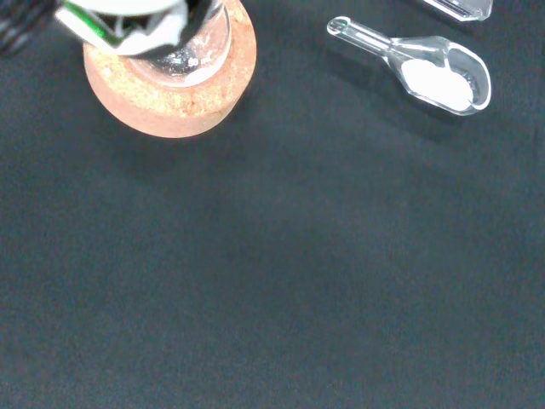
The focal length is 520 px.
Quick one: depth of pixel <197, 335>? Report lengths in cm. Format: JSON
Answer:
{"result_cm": 24.4}
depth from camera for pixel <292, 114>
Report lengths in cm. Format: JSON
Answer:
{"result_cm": 28.5}
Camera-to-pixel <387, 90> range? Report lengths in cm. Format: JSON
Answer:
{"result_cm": 30.9}
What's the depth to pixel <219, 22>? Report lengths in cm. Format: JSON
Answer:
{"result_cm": 23.4}
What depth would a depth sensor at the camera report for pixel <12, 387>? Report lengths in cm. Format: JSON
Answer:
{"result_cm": 21.5}
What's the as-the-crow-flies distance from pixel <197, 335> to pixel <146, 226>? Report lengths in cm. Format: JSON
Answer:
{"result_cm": 5.7}
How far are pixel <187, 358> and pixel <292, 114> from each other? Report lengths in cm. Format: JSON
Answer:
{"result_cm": 13.7}
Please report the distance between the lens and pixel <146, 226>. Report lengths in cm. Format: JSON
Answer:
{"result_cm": 24.6}
